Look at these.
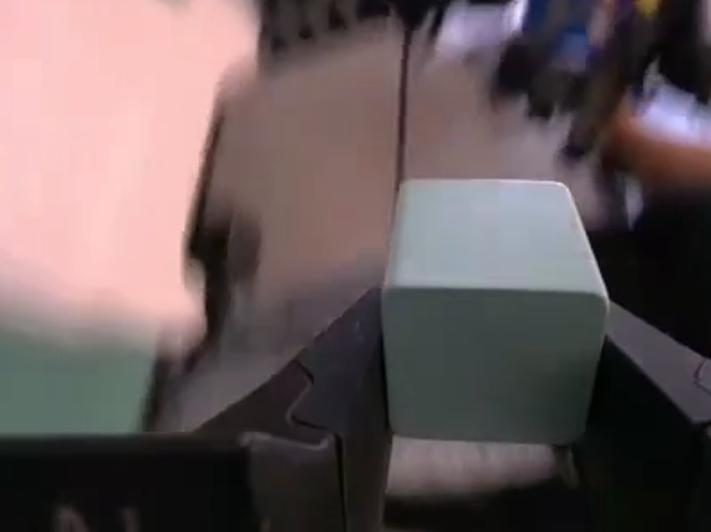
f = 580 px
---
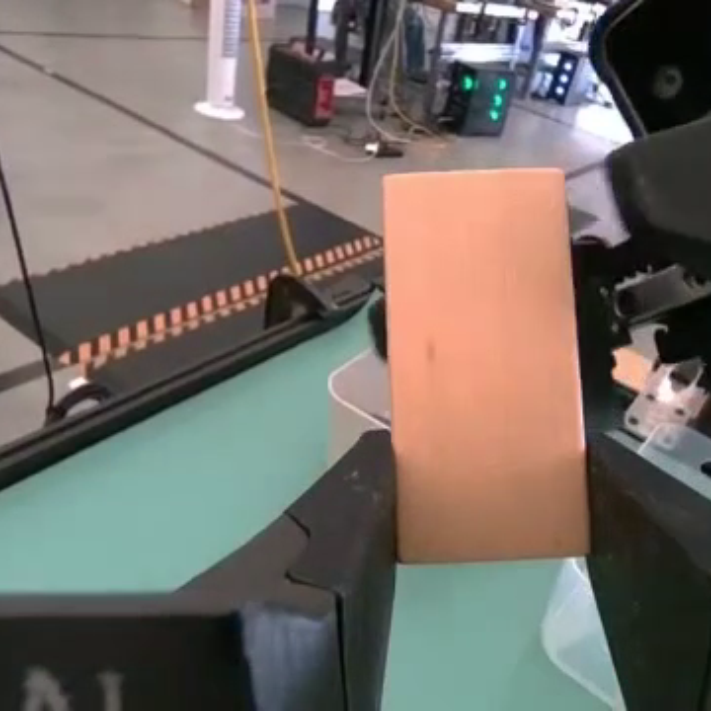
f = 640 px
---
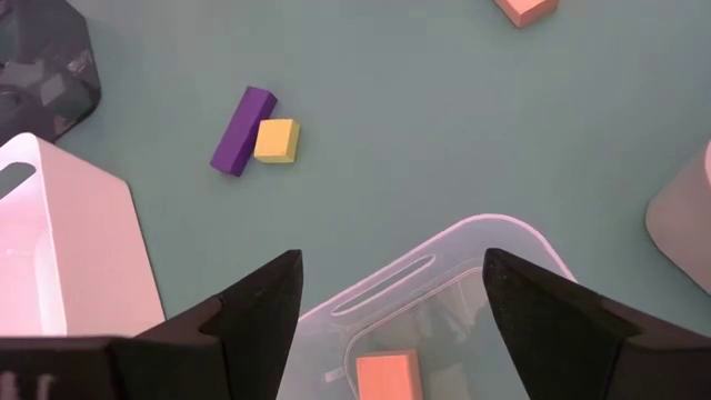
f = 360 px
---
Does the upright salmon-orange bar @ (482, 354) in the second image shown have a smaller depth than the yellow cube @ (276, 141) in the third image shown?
Yes
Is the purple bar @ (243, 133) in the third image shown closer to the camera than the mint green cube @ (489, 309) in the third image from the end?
No
